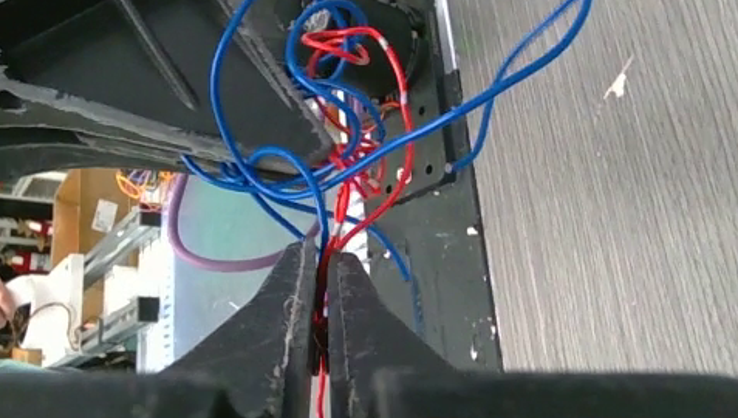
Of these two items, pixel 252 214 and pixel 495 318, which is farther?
pixel 252 214

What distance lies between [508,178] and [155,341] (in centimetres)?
53.9

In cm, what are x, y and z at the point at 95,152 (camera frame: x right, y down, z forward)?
(-7.7, -1.6, 18.3)

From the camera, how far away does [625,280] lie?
0.314 meters

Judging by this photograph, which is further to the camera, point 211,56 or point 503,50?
point 503,50

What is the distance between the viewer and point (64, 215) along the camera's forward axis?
2695 mm

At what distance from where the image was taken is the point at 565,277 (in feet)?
1.114

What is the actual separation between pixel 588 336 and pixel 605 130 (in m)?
0.099

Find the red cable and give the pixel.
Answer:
(331, 246)

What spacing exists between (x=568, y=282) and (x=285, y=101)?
8.53 inches

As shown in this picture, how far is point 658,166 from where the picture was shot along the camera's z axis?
0.307 meters

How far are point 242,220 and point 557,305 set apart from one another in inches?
14.11

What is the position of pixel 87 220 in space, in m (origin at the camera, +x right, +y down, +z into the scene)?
(-1.088, 0.044, 2.528)

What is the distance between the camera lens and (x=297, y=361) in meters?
0.084

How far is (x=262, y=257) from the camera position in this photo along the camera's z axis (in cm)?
55.8

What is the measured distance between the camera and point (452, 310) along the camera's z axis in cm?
39.9

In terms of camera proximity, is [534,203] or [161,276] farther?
[161,276]

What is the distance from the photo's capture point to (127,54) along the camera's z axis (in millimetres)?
168
